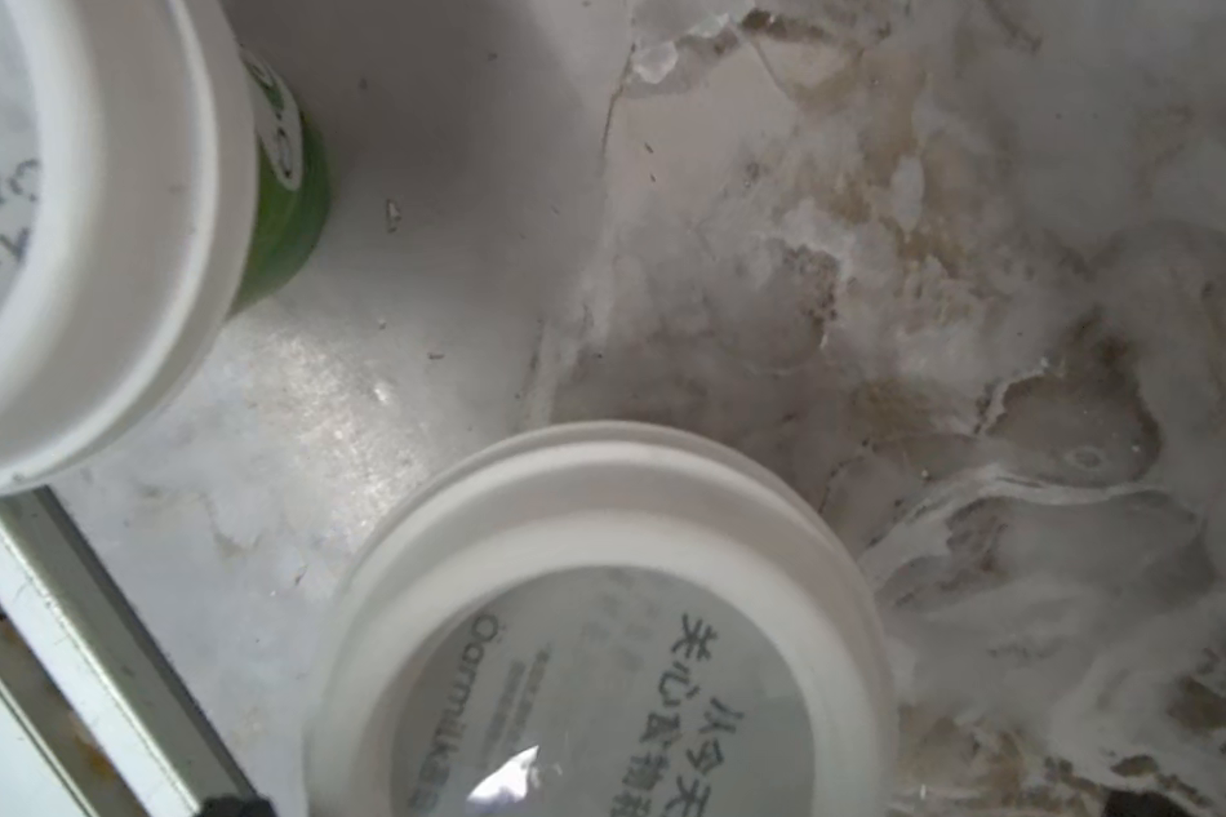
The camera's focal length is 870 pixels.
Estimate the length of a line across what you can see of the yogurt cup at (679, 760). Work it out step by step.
Real span ≈ 6.3 cm
Endpoints: (327, 670), (883, 812)
Span in pixels = √((883 - 327)² + (812 - 670)²) = 574 px
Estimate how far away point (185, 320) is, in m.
0.092
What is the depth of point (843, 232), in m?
0.171
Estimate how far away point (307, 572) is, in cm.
17.0
